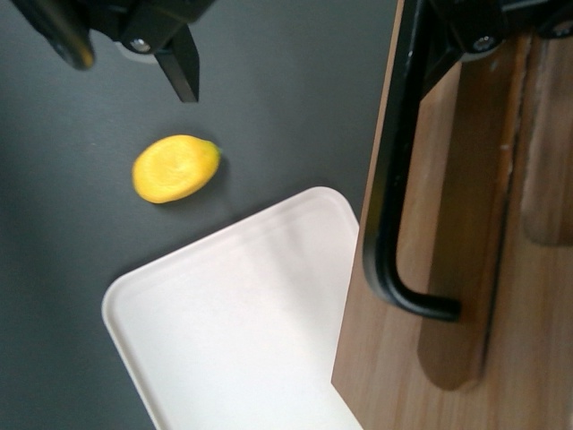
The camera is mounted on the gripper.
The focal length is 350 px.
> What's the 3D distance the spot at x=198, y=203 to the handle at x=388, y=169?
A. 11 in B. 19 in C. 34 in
A
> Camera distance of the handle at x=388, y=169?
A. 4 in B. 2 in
A
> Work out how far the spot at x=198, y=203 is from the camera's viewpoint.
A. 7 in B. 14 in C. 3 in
B
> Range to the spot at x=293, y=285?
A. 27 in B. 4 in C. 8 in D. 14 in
D
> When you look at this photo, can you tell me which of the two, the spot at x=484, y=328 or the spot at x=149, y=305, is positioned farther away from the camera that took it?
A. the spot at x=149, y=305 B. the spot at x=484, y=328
A
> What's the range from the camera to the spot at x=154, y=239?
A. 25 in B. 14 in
B
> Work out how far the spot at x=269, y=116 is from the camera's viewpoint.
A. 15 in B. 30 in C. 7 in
A
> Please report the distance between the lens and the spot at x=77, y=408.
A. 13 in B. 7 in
A
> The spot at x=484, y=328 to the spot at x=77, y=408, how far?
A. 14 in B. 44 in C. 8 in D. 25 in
A
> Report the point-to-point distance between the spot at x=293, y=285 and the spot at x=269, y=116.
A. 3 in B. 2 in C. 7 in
C
